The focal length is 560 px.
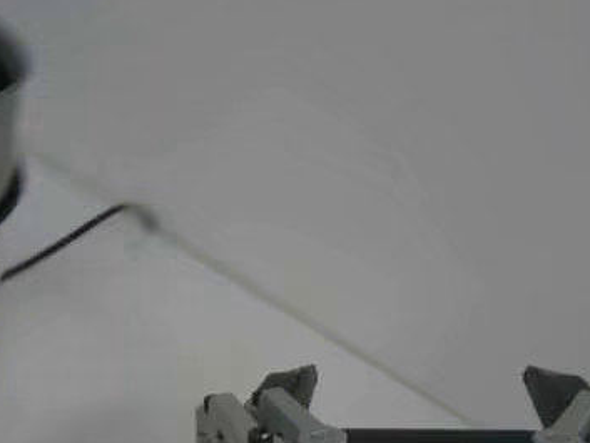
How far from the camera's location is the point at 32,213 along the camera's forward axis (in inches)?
21.70

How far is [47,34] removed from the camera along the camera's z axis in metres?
0.737

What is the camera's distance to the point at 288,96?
53.7cm

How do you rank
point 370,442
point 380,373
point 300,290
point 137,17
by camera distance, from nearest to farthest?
point 370,442 → point 380,373 → point 300,290 → point 137,17

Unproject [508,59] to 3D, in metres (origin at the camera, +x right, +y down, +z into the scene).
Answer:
(0.162, -0.123, 0.404)

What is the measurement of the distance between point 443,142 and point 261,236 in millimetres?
230

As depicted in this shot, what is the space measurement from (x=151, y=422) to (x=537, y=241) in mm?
316

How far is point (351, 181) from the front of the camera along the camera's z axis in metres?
0.514

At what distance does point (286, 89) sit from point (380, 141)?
0.109 meters

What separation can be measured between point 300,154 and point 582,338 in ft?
1.001

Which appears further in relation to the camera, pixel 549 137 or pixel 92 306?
pixel 92 306

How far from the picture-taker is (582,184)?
38.8 centimetres

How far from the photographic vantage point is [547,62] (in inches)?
15.21

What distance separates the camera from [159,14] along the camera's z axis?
0.622 m

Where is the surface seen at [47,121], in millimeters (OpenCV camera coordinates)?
(-274, -112, 696)

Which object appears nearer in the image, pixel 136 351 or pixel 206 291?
pixel 136 351

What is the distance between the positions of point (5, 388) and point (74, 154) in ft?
1.061

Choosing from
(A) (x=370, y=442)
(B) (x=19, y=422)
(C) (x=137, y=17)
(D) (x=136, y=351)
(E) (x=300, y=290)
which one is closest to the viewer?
(A) (x=370, y=442)

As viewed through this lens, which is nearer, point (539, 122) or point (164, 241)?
point (539, 122)

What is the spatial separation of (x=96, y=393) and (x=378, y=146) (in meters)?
0.291

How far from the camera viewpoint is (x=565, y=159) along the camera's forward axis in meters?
0.392

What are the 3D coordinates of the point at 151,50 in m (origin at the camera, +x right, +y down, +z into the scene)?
(-0.148, -0.181, 0.638)

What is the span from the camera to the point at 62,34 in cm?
72.1
